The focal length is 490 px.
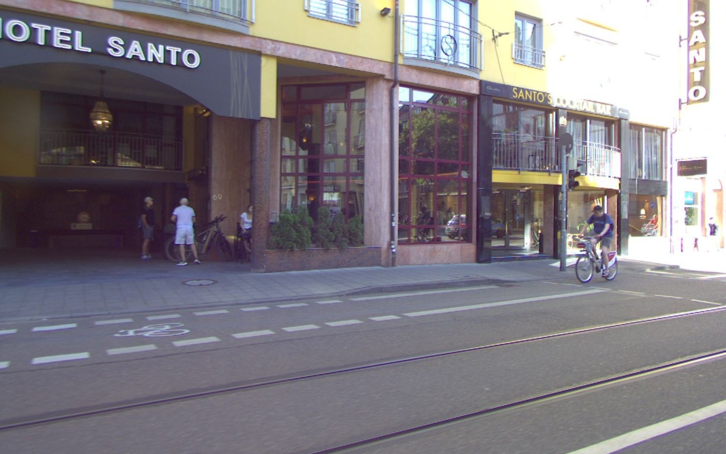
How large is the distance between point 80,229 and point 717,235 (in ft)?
112

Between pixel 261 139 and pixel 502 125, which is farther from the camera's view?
pixel 502 125

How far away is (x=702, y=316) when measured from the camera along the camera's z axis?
744cm

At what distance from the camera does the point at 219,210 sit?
14551 mm

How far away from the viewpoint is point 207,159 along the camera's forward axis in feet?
47.5

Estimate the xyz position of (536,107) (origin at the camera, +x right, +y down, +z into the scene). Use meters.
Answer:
(5.91, -3.92, 16.53)

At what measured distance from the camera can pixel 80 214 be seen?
27500 mm

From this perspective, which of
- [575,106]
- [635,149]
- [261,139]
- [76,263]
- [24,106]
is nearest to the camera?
[261,139]

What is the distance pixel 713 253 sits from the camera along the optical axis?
725 inches

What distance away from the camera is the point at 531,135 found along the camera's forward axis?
13902mm

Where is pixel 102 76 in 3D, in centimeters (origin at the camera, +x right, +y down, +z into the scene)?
(-757, -419, 1387)

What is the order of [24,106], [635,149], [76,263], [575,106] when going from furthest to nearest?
[635,149], [575,106], [24,106], [76,263]

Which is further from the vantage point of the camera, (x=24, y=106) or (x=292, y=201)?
(x=24, y=106)

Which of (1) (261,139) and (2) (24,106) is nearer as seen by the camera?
(1) (261,139)

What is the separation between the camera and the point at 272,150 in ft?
44.6

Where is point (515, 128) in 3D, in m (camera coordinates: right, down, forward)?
(4.97, -3.08, 15.82)

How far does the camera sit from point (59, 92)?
1613 centimetres

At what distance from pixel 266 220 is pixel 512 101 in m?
8.92

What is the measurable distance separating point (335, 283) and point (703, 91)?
2020 cm

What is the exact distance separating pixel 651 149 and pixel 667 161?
0.78 meters

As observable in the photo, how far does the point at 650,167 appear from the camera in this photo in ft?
66.1

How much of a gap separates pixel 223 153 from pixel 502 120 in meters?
8.87

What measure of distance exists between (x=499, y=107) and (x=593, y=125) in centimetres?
479
